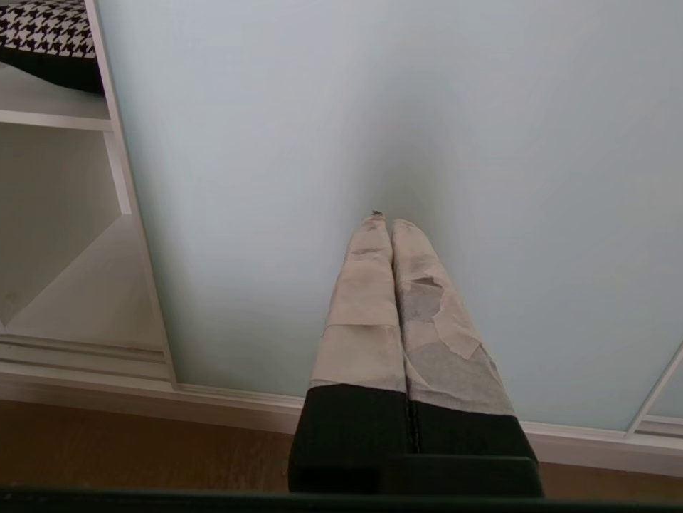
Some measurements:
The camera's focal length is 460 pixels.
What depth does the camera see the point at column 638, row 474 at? around 87.4 centimetres
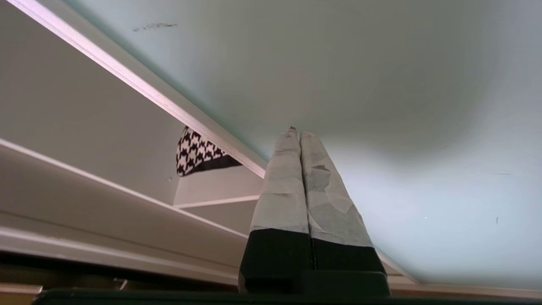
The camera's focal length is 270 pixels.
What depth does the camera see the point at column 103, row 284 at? around 62.0 centimetres
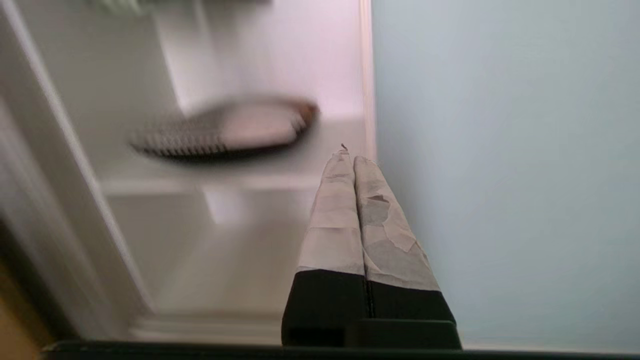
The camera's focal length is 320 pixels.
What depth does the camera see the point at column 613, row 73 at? around 52.2 centimetres
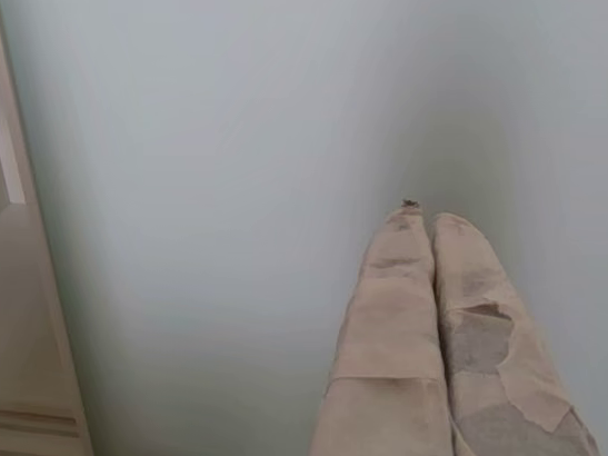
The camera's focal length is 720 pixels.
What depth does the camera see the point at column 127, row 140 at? around 62.3 centimetres
